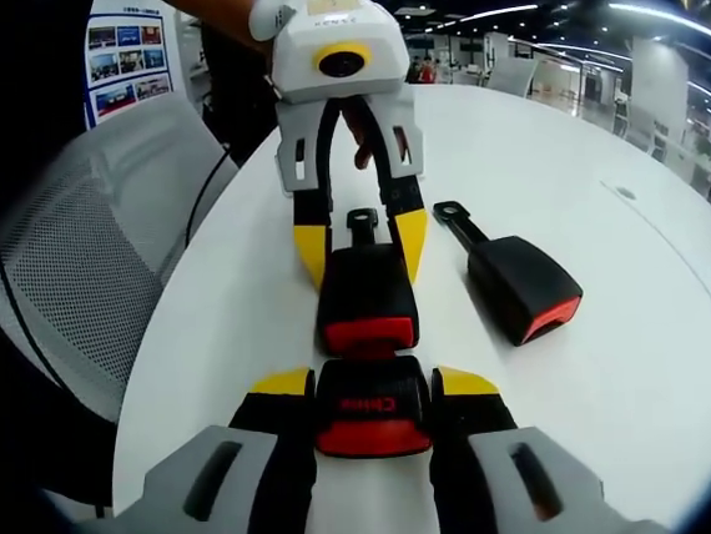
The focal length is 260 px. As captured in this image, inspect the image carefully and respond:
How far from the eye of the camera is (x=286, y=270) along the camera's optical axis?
0.213 m

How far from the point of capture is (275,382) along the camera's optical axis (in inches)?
3.68

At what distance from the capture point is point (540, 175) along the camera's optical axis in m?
0.301

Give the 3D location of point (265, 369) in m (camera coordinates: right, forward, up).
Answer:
(-0.055, 0.146, -0.063)

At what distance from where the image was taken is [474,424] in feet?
0.211

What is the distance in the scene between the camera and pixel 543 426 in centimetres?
9.3

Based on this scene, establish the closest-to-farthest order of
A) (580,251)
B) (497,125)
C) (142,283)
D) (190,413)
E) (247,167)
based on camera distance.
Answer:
(190,413) → (580,251) → (142,283) → (247,167) → (497,125)

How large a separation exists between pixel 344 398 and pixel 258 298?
0.388 ft

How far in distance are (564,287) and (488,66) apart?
6581mm

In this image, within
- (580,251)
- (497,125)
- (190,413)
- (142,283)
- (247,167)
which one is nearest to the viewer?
(190,413)

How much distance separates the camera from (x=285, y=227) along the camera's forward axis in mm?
262

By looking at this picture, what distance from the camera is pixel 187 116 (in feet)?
1.071

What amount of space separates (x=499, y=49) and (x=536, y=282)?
22.578 feet

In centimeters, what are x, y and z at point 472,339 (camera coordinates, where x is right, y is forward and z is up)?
(6.9, 14.3, -4.4)

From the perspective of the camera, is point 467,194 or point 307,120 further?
point 467,194

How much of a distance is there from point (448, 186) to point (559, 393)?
9.85 inches

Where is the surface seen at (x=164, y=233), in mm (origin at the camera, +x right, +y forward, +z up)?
(-284, 313, 45)

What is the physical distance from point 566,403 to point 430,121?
642 mm

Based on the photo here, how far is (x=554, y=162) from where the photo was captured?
0.339 metres

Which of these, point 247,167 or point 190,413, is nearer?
point 190,413

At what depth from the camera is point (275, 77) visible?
11.3 cm

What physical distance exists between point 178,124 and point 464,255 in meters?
0.457

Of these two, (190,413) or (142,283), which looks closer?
(190,413)
